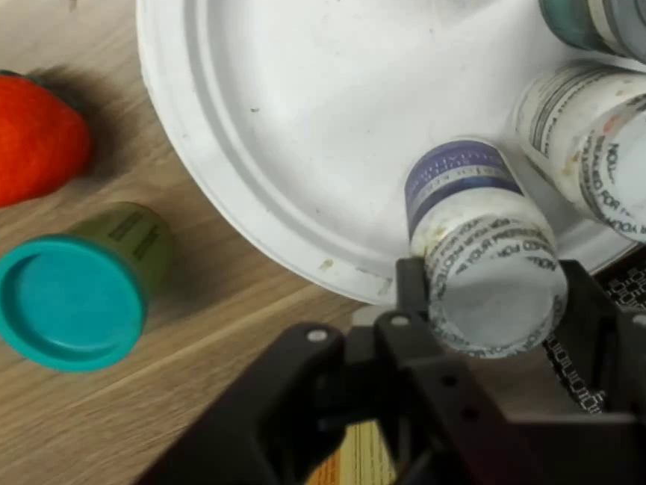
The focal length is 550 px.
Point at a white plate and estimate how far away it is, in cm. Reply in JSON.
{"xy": [327, 96], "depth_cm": 21.4}
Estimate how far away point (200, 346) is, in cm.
25.8
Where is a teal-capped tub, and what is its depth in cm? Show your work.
Pixel: (66, 302)
Opposite edges: (63, 234), (117, 362)
Size in pixels = sqrt((117 - 63)**2 + (362 - 234)**2) = 139 px
True size ~ 5.0 cm
Distance from the camera = focal length * true size / size in pixels = 550 * 5.0 / 139 = 19.8 cm
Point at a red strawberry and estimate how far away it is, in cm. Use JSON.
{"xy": [11, 137], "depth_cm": 17.8}
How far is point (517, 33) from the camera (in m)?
0.21
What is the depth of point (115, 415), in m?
0.27
